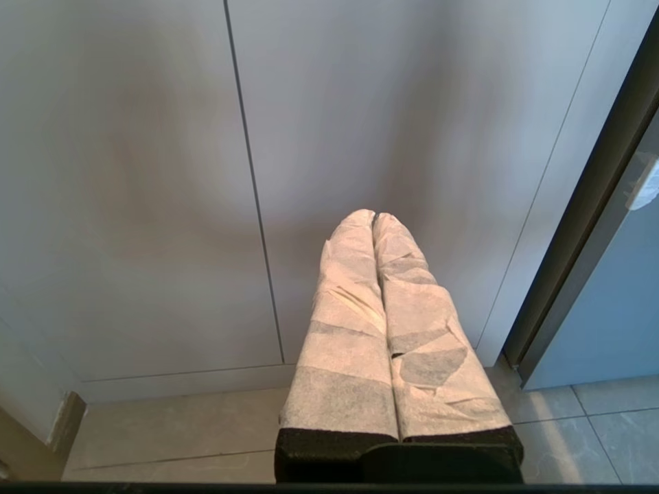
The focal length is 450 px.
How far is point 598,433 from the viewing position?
102.3 cm

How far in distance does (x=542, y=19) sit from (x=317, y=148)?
0.319m

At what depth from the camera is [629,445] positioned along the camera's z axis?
100.6 cm

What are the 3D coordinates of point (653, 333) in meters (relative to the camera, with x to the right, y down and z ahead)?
(0.682, 0.183, 0.952)

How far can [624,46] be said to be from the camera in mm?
588

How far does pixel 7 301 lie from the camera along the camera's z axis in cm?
73.5

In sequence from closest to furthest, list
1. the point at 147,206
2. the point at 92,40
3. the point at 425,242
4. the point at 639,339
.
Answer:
the point at 92,40 < the point at 147,206 < the point at 425,242 < the point at 639,339

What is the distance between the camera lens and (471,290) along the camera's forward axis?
35.66 inches

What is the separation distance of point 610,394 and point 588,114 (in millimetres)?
761

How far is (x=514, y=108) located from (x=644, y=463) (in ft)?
2.830

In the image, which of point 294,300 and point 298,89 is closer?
point 298,89

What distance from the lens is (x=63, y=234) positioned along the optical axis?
2.196ft

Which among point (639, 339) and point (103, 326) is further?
point (639, 339)

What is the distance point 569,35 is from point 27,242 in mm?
794

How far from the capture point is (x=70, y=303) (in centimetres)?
76.9

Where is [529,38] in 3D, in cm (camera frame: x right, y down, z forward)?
(24.6, -25.8, 56.1)

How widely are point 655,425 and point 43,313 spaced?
1299mm

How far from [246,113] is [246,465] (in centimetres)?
73.9

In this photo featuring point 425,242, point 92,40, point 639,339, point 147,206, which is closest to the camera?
point 92,40

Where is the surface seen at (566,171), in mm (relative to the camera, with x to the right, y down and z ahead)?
(377, -120, 724)

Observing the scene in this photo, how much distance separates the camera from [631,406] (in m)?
1.066

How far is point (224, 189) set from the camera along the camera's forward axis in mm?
659

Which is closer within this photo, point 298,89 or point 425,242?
point 298,89
